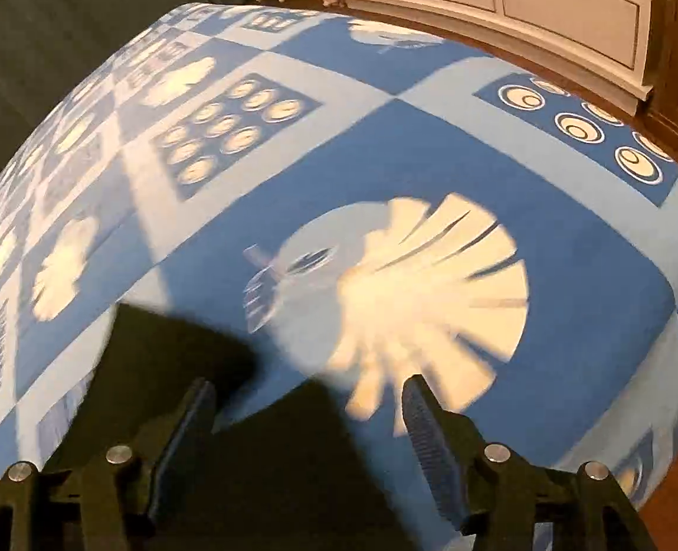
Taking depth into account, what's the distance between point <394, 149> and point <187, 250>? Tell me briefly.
They're about 172 millimetres apart.

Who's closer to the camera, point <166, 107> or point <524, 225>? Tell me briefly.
Point <524, 225> is in front.

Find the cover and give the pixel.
<367, 156>

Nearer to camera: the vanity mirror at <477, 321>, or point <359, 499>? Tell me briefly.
No vanity mirror in view, so I can't say.

